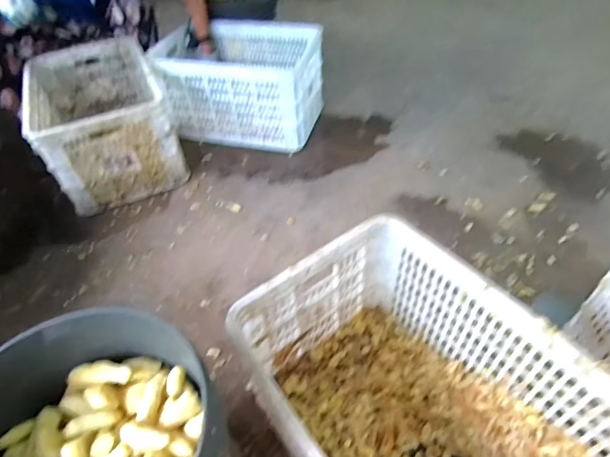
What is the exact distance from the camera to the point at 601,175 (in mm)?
1191

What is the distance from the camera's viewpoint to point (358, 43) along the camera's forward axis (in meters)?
2.037

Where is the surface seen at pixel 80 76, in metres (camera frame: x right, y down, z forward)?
(-0.806, -0.545, 1.424)

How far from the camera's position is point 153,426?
0.524 metres

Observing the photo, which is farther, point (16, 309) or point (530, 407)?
point (16, 309)

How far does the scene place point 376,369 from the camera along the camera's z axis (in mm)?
775

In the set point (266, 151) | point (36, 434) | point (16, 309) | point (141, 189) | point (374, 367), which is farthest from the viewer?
point (266, 151)

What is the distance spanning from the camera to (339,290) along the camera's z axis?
0.765 metres

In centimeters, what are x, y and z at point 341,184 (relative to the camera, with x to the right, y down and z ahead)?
(11.9, -14.0, 127.4)

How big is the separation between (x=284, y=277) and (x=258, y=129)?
0.840m

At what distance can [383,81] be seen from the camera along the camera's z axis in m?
1.633

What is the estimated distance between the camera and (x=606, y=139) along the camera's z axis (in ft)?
4.795

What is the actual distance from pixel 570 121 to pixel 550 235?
705mm

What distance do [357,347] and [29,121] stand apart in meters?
1.032

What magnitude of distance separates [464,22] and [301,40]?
0.889 meters

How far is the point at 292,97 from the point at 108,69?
2.417ft

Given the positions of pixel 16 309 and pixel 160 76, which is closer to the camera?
pixel 16 309

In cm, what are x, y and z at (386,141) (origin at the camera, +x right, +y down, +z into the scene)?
(28.3, -30.4, 138.4)

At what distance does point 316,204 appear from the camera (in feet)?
3.763

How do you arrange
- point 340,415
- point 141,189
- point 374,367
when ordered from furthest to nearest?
point 141,189, point 374,367, point 340,415

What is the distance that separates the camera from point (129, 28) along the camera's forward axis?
135.5 cm

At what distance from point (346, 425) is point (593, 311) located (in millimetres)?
500
